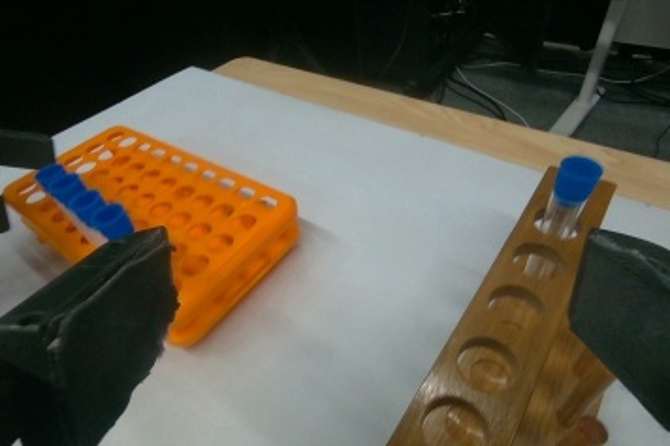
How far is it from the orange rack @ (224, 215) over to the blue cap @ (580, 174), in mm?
About 229 mm, straight-line.
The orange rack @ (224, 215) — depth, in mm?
Maybe 306 mm.
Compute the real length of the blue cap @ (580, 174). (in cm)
around 2.1 cm
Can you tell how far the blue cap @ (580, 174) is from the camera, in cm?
Roughly 17.1 cm from the viewpoint.
